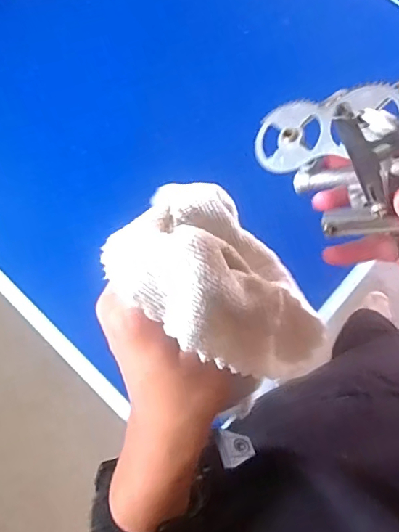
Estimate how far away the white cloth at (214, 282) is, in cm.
27.8
